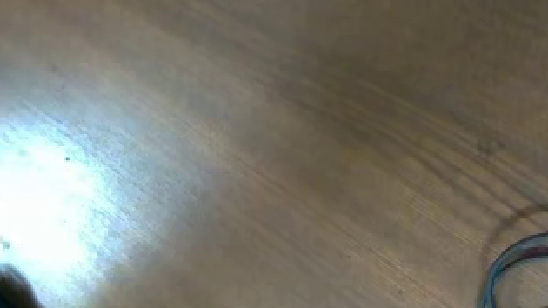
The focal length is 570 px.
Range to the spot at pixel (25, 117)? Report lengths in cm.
That's 53.9 cm.
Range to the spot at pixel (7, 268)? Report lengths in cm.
That's 55.1 cm.
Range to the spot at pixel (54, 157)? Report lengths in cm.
That's 52.5 cm.
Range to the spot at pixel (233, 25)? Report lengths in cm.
That's 45.4 cm.
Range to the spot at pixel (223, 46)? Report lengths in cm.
That's 45.7 cm.
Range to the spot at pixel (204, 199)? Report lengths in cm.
That's 46.6 cm.
